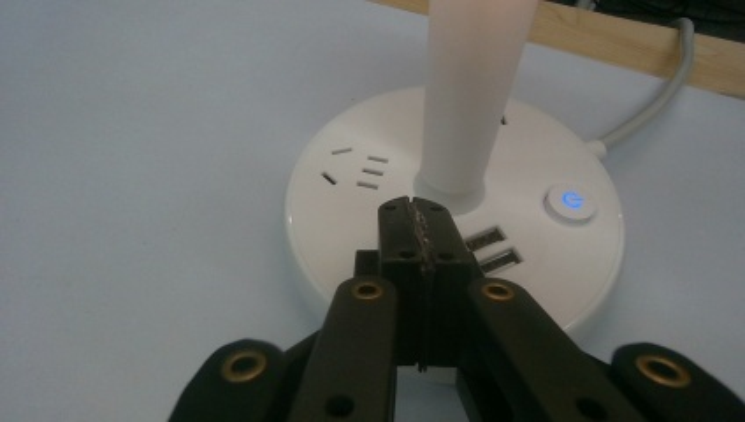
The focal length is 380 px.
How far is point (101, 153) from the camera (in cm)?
18.9
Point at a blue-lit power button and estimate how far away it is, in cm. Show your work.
Location: (570, 203)
Edge pixels: (545, 204), (594, 204)
Span in pixels = 594 - 545 = 49 px
Physical span ≈ 1.6 cm
Distance = focal length * physical span / span in pixels = 380 * 1.6 / 49 = 12.4 cm
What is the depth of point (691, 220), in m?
0.16
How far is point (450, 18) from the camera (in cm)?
7.9
